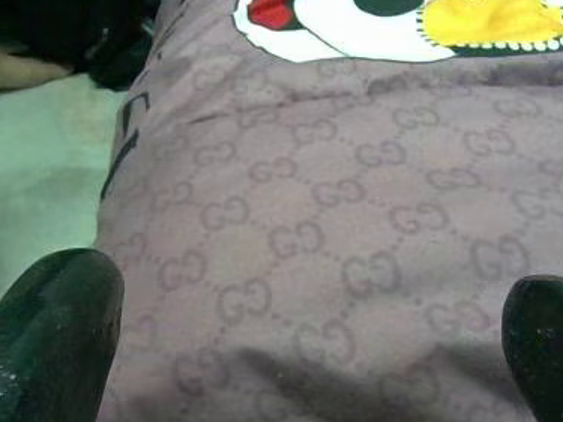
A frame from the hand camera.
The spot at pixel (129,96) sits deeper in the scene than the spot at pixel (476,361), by 17.8 centimeters.
